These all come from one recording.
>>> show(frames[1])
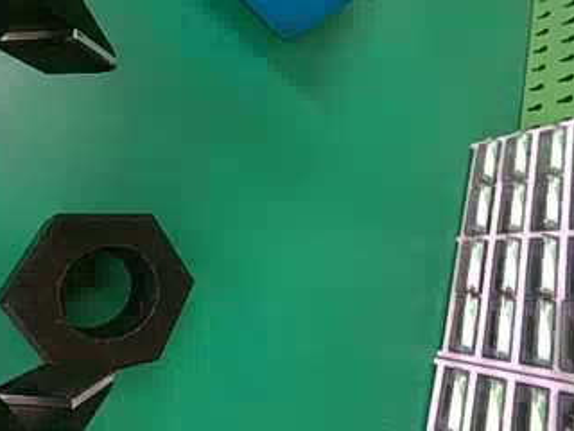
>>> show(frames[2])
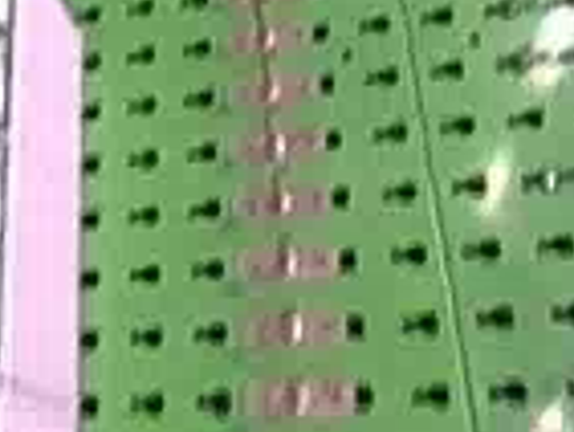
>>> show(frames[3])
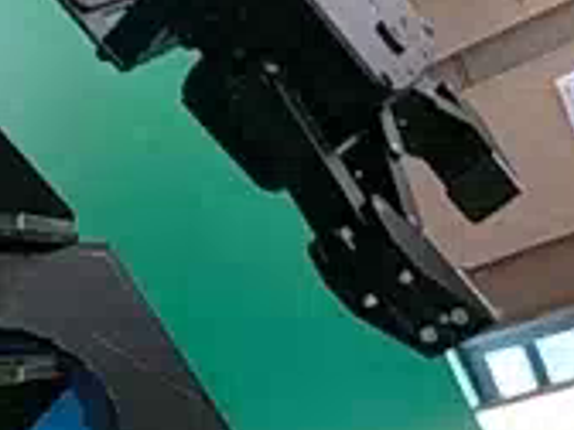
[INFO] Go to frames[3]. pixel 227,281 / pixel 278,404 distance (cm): 12.4
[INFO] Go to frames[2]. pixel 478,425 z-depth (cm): 64.8
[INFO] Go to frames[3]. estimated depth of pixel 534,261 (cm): 236.9
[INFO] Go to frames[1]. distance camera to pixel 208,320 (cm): 30.2
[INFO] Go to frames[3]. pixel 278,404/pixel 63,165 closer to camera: pixel 63,165
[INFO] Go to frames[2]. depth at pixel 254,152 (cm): 72.2
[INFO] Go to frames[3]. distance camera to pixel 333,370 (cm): 80.6
